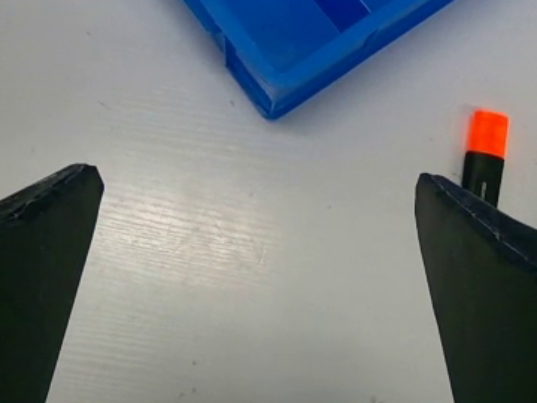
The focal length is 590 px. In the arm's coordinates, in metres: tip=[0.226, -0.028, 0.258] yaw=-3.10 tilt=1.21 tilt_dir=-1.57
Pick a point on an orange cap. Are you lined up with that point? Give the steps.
Orange cap: at (488, 126)
Going straight down, the gripper lands at: (232, 265)
Offset right in the picture ≈ 0.178 m
Offset up in the picture ≈ 0.097 m
Picture right, in the arm's axes = (cos(yaw), sin(yaw)) = (cos(-3.10), sin(-3.10)) = (-0.999, -0.042)
Picture up, in the arm's axes = (-sin(yaw), cos(yaw)) = (0.042, -0.999)
Move = offset right × picture right + offset up × picture up = 0.178 × (-0.999, -0.042) + 0.097 × (0.042, -0.999) = (-0.174, -0.104) m
Goal = tip + move = (0.226, -0.028) + (-0.174, -0.104) = (0.052, -0.132) m
Distance to move = √((-0.174)² + (-0.104)²) = 0.203 m
Lined up (within 0.02 m)? 0.203 ≥ 0.02, so no
